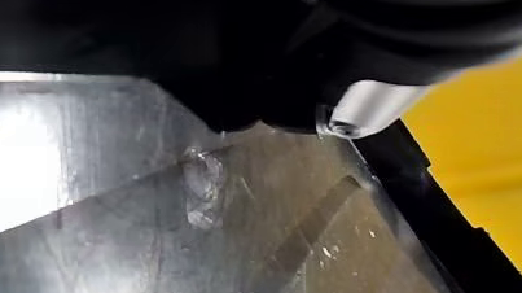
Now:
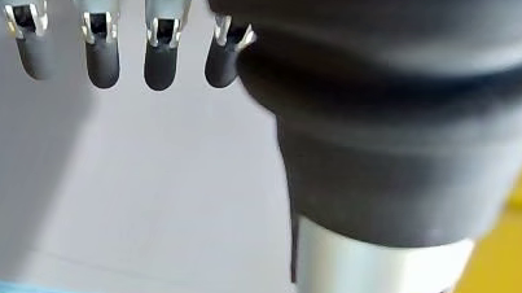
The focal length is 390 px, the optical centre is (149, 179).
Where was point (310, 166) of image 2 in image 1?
on the gripper
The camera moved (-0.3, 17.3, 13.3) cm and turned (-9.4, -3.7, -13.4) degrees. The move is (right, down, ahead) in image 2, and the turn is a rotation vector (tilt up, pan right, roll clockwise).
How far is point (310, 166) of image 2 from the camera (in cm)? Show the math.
In image 1: it moves with the camera, so can't triangulate
Depth by eye ~ 6.7 cm
